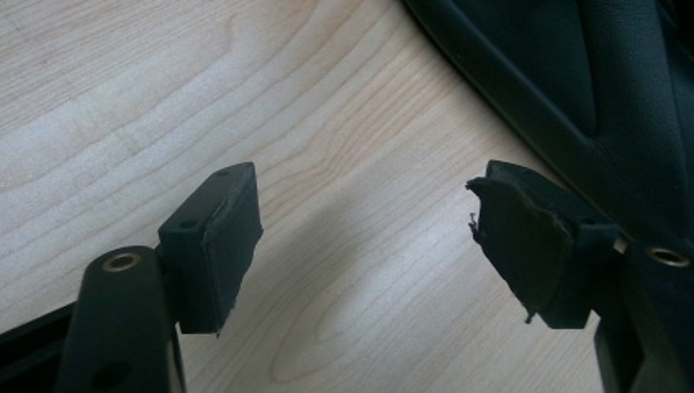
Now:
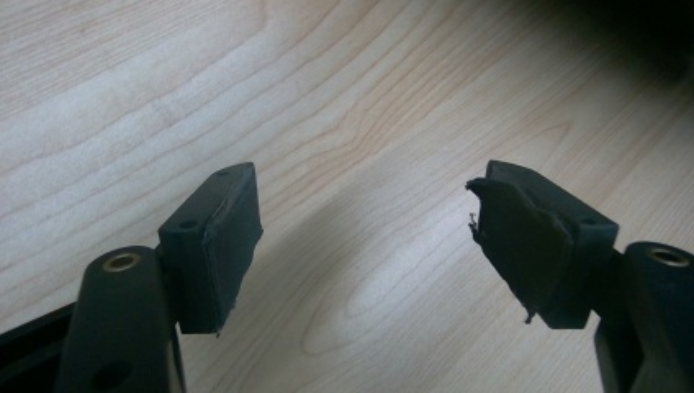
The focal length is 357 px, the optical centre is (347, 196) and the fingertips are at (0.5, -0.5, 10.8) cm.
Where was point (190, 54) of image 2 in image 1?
[154, 81]
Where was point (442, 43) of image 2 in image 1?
[415, 57]
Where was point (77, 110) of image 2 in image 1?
[39, 143]
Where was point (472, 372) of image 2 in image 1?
out of view
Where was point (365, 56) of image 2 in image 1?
[334, 75]
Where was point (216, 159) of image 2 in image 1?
[182, 186]
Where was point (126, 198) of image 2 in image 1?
[90, 230]
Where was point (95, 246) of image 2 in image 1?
[58, 279]
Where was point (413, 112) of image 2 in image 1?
[384, 129]
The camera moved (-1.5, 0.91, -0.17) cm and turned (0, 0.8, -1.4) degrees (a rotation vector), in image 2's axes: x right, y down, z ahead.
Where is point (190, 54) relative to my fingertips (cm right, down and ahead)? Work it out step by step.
Same point in image 1: (154, 81)
Lens distortion: small
Corrected for the turn = (154, 81) rotated by (0, -0.8, 1.4) degrees = (150, 75)
Parallax in x = 150 - 190 = -40 px
Pixels from centre = 150 - 347 = -197 px
Depth = (focal length * move right - pixels from centre * move ahead) / parallax = (357 * (-1.5) - (-197) * (-0.17)) / (-40) = (-535.5 - 33.49) / (-40) = -568.99 / (-40) = 14.2 cm
Right of the camera = (x - centre x) * depth / focal length = (190 - 347) * 14.2 / 357 = -6.2 cm
Down from the camera = (y - centre y) * depth / focal length = (54 - 196) * 14.2 / 357 = -5.6 cm
Offset = (right, down, depth) - fingertips = (-6.2, -5.6, 14.2) - (0.5, -0.5, 10.8) = (-6.7, -5.1, 3.4) cm
Between the fingers? no
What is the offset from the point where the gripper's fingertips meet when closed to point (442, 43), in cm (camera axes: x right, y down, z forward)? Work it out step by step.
Same point in image 1: (415, 57)
Lens distortion: small
Corrected for the turn = (415, 57) rotated by (0, -0.8, 1.4) degrees = (413, 59)
Parallax in x = 413 - 442 = -29 px
Pixels from centre = 413 - 347 = 66 px
Depth = (focal length * move right - pixels from centre * move ahead) / parallax = (357 * (-1.5) - 66 * (-0.17)) / (-29) = (-535.5 - (-11.22)) / (-29) = -524.28 / (-29) = 18.1 cm
Right of the camera = (x - centre x) * depth / focal length = (442 - 347) * 18.1 / 357 = 4.8 cm
Down from the camera = (y - centre y) * depth / focal length = (43 - 196) * 18.1 / 357 = -7.8 cm
Offset = (right, down, depth) - fingertips = (4.8, -7.8, 18.1) - (0.5, -0.5, 10.8) = (4.3, -7.3, 7.3) cm
Between the fingers? no
